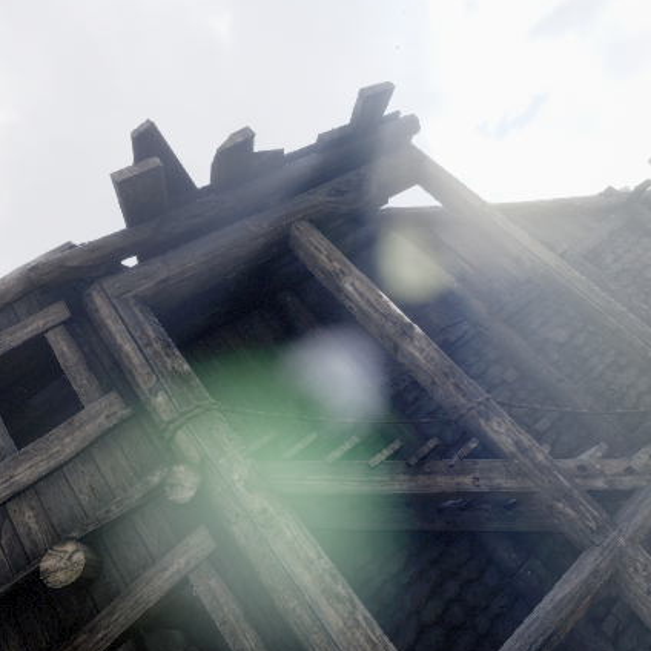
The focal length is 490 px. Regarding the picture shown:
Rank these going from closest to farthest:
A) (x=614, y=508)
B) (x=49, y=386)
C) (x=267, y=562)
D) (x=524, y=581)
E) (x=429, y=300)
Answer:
(x=267, y=562) < (x=524, y=581) < (x=614, y=508) < (x=49, y=386) < (x=429, y=300)

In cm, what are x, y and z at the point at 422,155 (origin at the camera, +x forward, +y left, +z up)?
(687, -142, 244)

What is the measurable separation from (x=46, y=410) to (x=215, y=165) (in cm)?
429

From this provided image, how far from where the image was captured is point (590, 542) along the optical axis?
4.29 meters

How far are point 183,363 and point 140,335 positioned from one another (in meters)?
0.51

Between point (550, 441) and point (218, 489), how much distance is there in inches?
199

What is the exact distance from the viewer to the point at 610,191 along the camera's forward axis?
9844 mm

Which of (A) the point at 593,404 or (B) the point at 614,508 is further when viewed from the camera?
(A) the point at 593,404

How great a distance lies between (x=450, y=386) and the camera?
5016mm

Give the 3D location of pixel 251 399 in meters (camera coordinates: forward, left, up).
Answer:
(7.26, 1.03, -1.06)

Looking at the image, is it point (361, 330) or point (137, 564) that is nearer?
point (137, 564)

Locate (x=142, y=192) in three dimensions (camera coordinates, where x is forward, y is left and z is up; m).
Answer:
(5.26, 1.85, 1.37)

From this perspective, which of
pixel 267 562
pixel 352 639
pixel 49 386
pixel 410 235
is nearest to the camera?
pixel 352 639

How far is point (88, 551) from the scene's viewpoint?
13.5ft

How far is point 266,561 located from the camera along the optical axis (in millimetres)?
4145

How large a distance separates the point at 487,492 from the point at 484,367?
11.2ft

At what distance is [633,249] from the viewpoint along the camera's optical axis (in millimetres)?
9180

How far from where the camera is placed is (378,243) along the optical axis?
8892 millimetres

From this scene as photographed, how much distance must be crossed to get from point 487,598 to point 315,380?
3.65m

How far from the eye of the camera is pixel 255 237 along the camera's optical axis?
5.90 m

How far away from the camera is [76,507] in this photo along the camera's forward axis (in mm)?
4583

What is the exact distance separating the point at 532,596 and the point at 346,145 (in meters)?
6.26

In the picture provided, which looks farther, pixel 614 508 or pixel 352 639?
pixel 614 508
